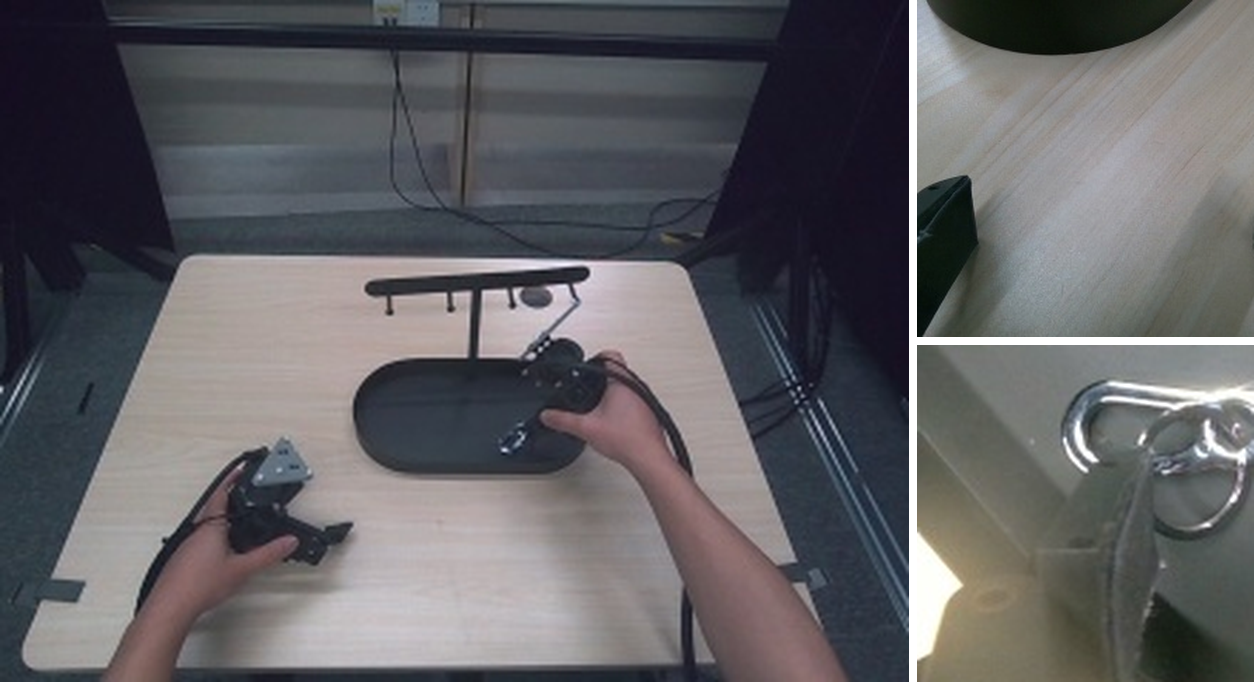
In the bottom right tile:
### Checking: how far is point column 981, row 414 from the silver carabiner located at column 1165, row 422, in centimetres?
~4.5 cm

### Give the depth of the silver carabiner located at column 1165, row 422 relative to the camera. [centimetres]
~13.9 cm

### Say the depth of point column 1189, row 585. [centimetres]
~14.1 cm

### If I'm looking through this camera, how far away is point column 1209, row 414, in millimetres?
~137 mm

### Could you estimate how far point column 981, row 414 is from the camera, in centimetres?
~15.0 cm

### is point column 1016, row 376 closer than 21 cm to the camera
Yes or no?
Yes

